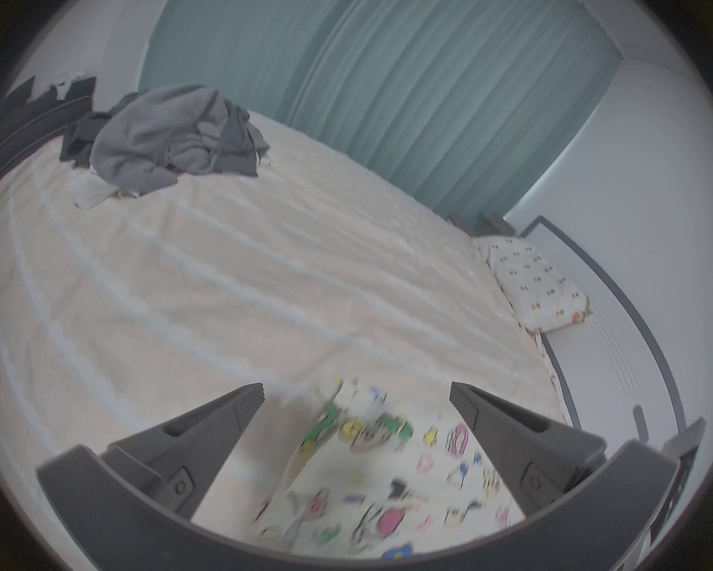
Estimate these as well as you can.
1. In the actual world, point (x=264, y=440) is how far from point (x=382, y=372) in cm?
Estimated: 14.1cm.
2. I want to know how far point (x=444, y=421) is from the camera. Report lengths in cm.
Its depth is about 19.8cm.
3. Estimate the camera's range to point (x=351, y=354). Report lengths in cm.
It's roughly 21.5cm from the lens.
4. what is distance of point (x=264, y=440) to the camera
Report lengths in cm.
It's roughly 12.2cm from the lens.
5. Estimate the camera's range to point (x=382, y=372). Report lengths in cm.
21.8cm from the camera.
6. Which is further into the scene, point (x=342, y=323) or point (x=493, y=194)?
My answer is point (x=493, y=194).
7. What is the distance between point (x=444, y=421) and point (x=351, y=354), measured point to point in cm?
The distance is about 14.1cm.
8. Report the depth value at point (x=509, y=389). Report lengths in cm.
33.0cm.
